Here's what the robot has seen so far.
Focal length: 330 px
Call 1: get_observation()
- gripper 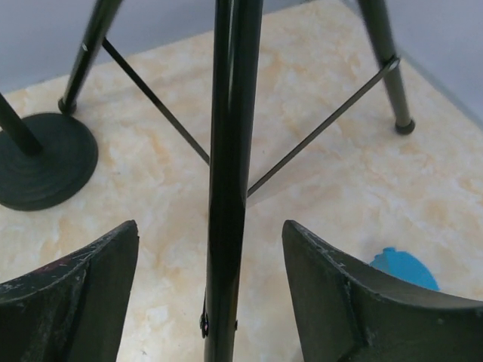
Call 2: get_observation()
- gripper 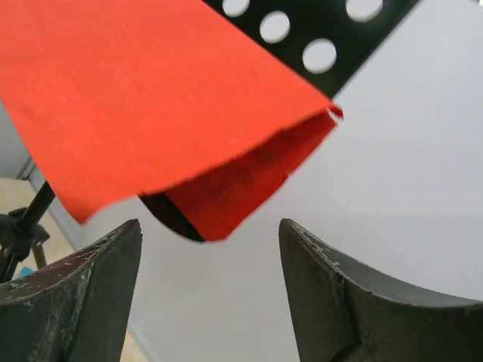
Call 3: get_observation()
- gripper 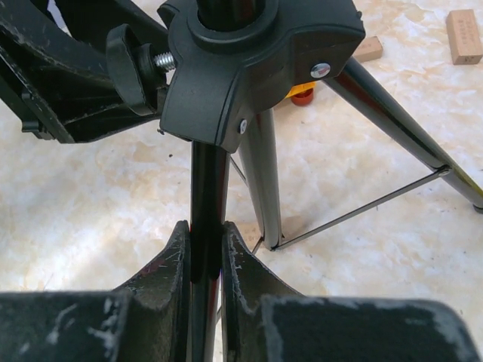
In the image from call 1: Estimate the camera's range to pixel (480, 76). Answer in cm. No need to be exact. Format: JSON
{"estimate_cm": 38}
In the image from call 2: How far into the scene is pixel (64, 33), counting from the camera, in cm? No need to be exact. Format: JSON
{"estimate_cm": 18}
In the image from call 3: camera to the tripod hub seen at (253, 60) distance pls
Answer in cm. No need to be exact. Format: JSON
{"estimate_cm": 10}
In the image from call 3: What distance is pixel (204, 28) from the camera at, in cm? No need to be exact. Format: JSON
{"estimate_cm": 10}
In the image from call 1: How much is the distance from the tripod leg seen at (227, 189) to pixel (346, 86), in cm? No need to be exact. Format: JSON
{"estimate_cm": 34}
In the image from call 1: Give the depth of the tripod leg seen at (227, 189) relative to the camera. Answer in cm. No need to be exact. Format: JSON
{"estimate_cm": 10}
